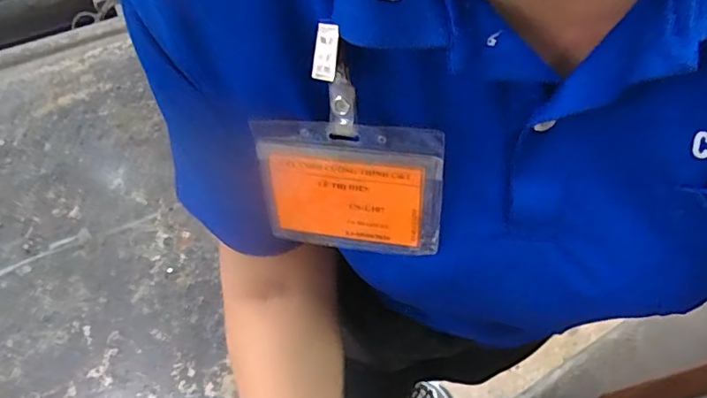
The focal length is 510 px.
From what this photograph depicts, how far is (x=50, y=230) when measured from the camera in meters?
1.642

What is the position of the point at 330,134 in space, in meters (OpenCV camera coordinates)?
(-0.012, -0.033, 0.259)

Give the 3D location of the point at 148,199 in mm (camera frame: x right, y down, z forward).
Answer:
(-668, 1, 1658)

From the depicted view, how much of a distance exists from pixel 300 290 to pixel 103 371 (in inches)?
48.17

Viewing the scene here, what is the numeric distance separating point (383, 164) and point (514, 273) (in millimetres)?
110

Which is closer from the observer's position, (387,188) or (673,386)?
(387,188)

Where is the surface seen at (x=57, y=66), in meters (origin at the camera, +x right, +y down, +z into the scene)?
(-1.192, -0.533, 2.048)

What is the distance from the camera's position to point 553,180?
25.4 centimetres

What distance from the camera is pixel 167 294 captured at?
59.32 inches

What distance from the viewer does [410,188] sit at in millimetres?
266

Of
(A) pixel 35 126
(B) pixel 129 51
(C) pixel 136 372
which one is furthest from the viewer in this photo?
(B) pixel 129 51

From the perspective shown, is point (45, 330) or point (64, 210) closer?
point (45, 330)

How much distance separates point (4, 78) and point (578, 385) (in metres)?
2.252

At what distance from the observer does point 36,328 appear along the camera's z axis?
4.798ft

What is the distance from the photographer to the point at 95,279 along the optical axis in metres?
1.532

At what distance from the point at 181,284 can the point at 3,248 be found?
0.606m

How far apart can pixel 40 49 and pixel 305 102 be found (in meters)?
2.329

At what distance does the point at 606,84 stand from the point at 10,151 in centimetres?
208.6

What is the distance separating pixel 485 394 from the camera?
4.379 feet

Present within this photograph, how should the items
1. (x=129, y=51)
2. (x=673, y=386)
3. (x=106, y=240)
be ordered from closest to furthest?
(x=673, y=386)
(x=106, y=240)
(x=129, y=51)

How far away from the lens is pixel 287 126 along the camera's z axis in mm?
261

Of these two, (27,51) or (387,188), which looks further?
(27,51)

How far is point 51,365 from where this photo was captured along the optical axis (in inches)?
55.02
